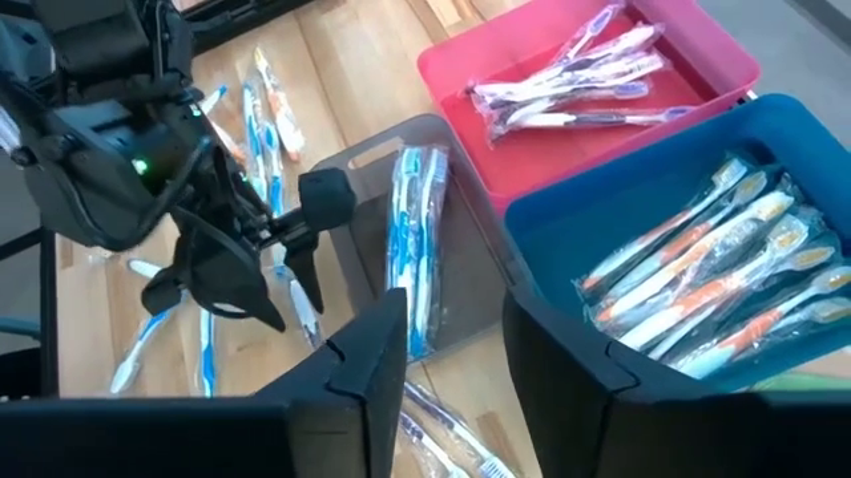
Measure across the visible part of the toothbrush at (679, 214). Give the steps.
Physical size ≈ 18.1 cm
Edge pixels: (585, 289), (743, 164)
Size in the image = √((743 - 585)² + (289 - 164)²) = 201 px
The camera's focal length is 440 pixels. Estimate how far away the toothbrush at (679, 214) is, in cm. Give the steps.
Distance from the camera = focal length × physical size / size in the image = 440 × 18.1 / 201 = 39.6 cm
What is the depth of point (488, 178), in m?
0.437
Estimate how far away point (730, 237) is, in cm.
34.8
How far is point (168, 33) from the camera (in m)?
0.272
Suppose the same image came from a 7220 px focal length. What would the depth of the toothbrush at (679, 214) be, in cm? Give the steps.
Distance from the camera = focal length × physical size / size in the image = 7220 × 18.1 / 201 = 650.2 cm
